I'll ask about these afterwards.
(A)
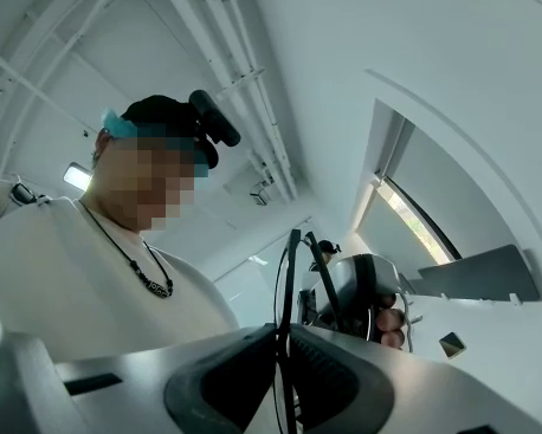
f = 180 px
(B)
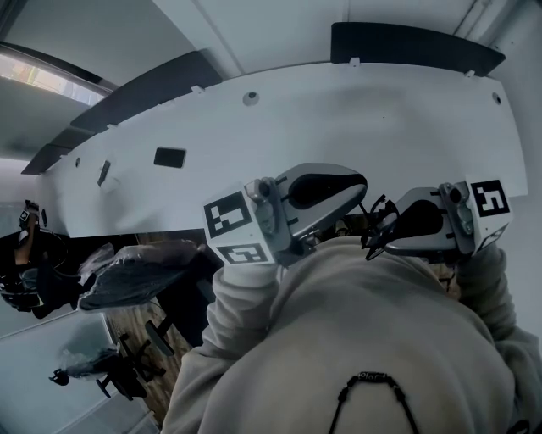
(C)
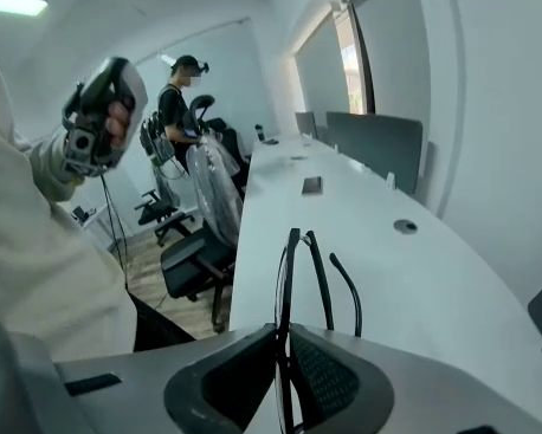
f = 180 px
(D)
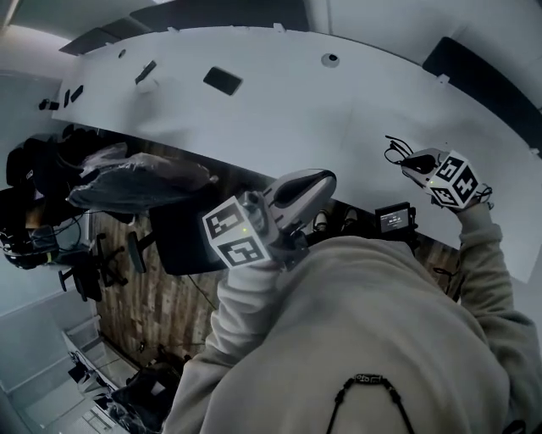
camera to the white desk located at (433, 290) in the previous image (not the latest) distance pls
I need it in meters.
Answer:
The camera is 0.25 metres from the white desk located at (433, 290) in the previous image (not the latest).
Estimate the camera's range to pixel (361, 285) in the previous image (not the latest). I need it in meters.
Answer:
That's 0.32 metres.
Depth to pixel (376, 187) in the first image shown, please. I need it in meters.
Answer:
1.37 metres or so.
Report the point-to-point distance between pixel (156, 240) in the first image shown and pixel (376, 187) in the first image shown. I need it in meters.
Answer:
About 3.56 metres apart.
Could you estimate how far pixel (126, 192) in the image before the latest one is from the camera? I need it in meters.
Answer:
Maybe 2.39 metres.
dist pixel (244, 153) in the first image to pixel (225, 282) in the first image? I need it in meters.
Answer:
Looks like 2.03 metres.
